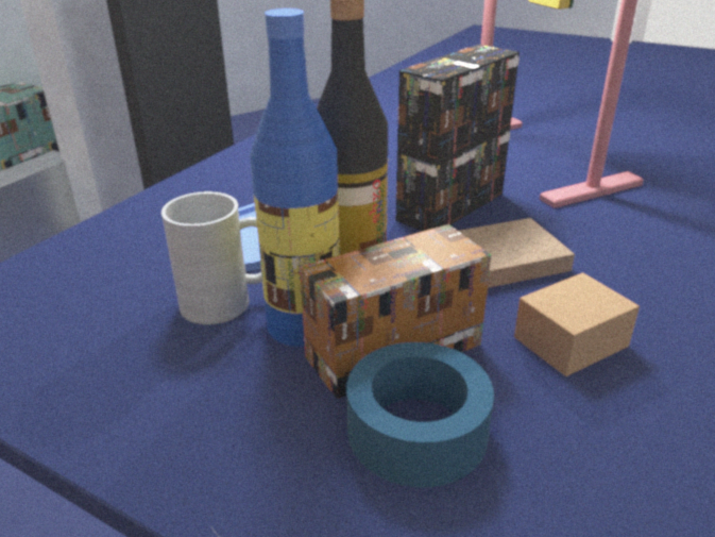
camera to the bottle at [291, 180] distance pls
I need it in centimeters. Looks like 54.4 centimeters.
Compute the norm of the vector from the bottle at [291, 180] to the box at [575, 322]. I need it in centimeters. Roughly 28.1 centimeters in a straight line.
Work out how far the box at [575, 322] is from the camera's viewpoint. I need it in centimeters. Approximately 58.6 centimeters.
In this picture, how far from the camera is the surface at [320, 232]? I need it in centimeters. 57.8 centimeters.
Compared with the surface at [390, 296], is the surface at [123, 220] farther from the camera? Yep.
